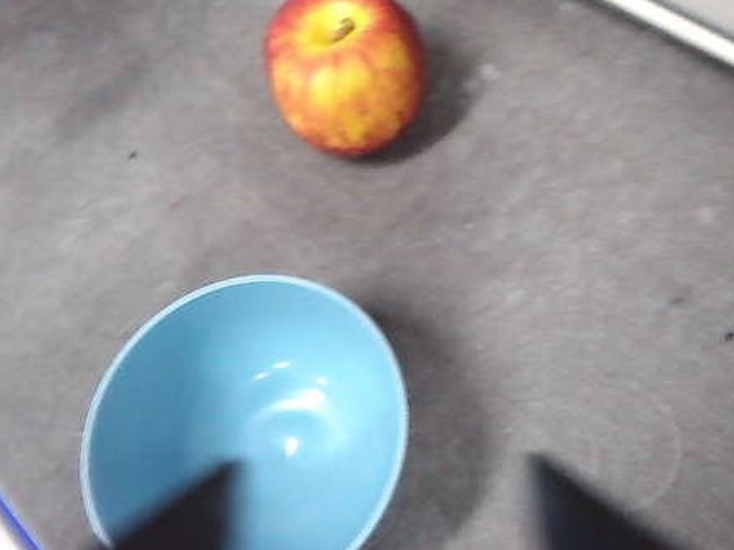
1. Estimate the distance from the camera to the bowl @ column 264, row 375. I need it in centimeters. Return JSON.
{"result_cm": 32.1}
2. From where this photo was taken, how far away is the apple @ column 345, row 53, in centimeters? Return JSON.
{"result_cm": 31.3}
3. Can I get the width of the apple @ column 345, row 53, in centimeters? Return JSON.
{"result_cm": 7.5}
